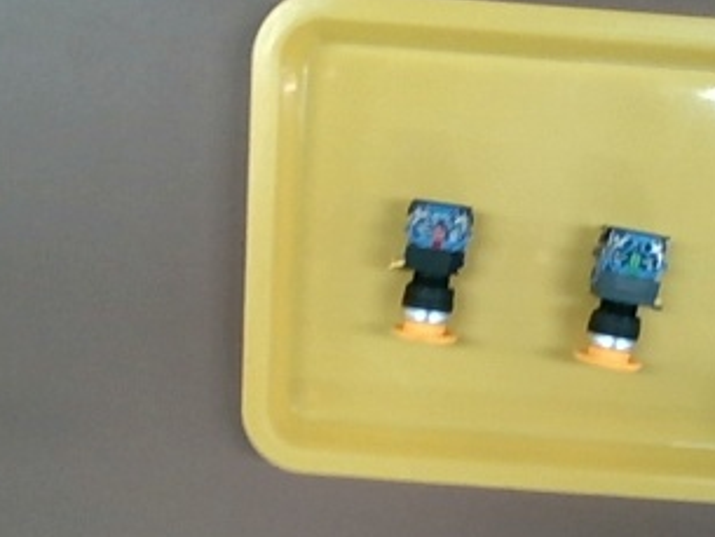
1. So how far away from us is the surface at <512, 172> in this picture (inches)? Digits only.
20.4
2. So how far away from us is the surface at <134, 73> in this picture (inches)? Digits only.
20.6
3. So how far away from us is the surface at <624, 139> in this picture (inches)? Digits only.
20.2
4. So how far away from us is the surface at <488, 280> in this picture (inches)? Digits only.
20.8
5. So how far away from us is the surface at <416, 355> in this picture (inches)? Digits only.
21.1
6. So how far away from us is the surface at <678, 186> in this picture (inches)? Digits only.
20.2
